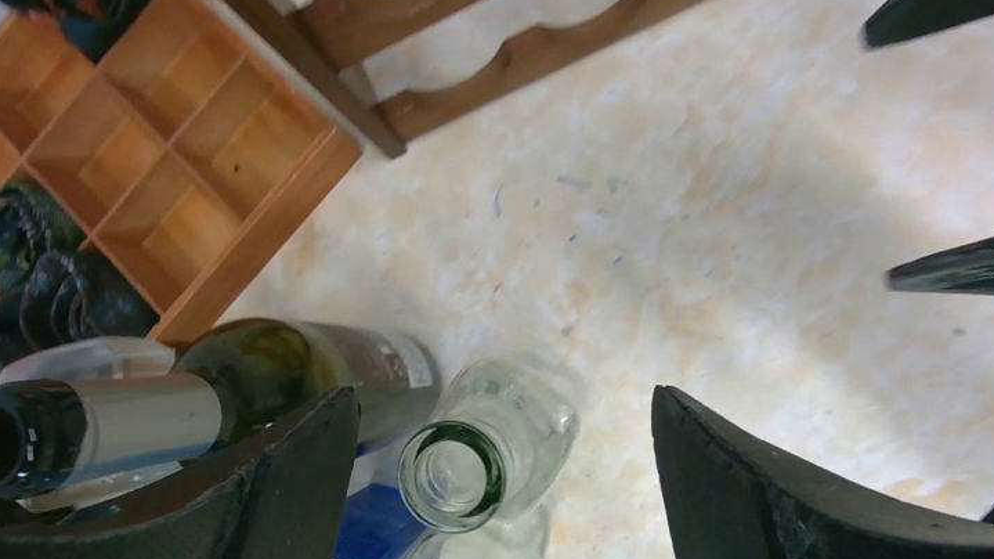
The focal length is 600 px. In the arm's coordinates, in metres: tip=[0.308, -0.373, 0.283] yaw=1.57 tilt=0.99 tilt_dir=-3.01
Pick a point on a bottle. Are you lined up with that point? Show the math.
Bottle: at (39, 435)
Where the gripper would land, going straight down: (576, 393)
Error right in the picture ≈ -0.110 m
Error up in the picture ≈ -0.009 m
Picture right, in the arm's axes = (cos(yaw), sin(yaw)) = (cos(1.57), sin(1.57)) = (0.001, 1.000)
Picture up, in the arm's axes = (-sin(yaw), cos(yaw)) = (-1.000, 0.001)
Move = error right × picture right + error up × picture up = -0.110 × (0.001, 1.000) + (-0.009) × (-1.000, 0.001) = (0.009, -0.110) m
Target = tip + move = (0.308, -0.373) + (0.009, -0.110) = (0.317, -0.483) m
Length of the move = √(0.009² + (-0.110)²) = 0.110 m
Lined up (within 0.02 m)? 0.110 ≥ 0.02, so no
